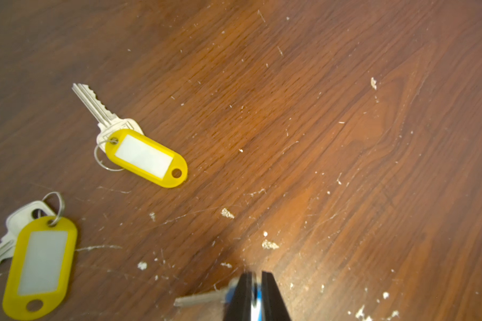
The horizontal and vertical correction to target the blue-tagged key at x=200, y=298 is 3 cm left and 3 cm down.
